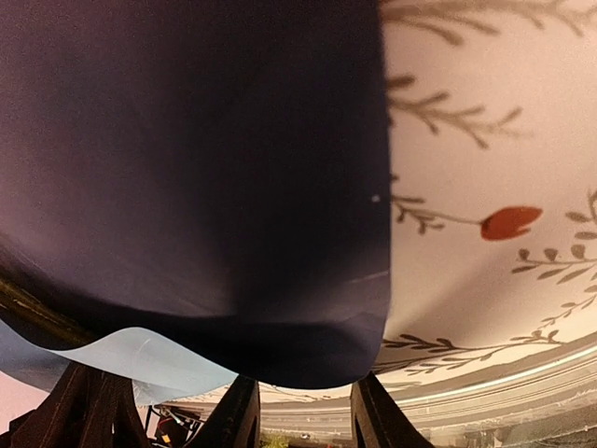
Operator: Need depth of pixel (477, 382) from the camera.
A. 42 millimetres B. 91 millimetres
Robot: B
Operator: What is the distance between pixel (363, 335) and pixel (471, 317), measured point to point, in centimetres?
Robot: 2.5 centimetres
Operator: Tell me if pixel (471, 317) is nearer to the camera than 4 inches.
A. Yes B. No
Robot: A
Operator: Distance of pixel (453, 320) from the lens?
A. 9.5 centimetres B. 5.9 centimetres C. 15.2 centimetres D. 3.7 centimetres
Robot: B
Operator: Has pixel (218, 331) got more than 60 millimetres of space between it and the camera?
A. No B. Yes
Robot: B
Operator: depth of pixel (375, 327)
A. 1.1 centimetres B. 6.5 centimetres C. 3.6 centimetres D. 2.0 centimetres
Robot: B
